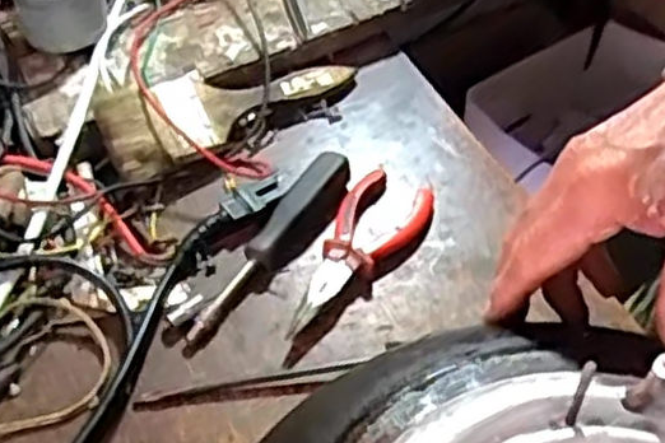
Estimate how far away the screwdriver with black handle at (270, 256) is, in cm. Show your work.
Opposite edges: (346, 159), (183, 354)
Actual size parallel to the image plane ≈ 16.2 cm
Size in pixels = √((346 − 183)² + (354 − 159)²) = 254 px
Focal length ≈ 920 px
Depth = focal length × actual size / size in pixels = 920 × 16.2 / 254 = 58.7 cm
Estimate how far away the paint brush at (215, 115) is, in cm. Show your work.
Opposite edges: (101, 138), (353, 82)
Actual size parallel to the image plane ≈ 18.5 cm
Size in pixels = √((353 − 101)² + (138 − 82)²) = 258 px
Depth = focal length × actual size / size in pixels = 920 × 18.5 / 258 = 66.0 cm
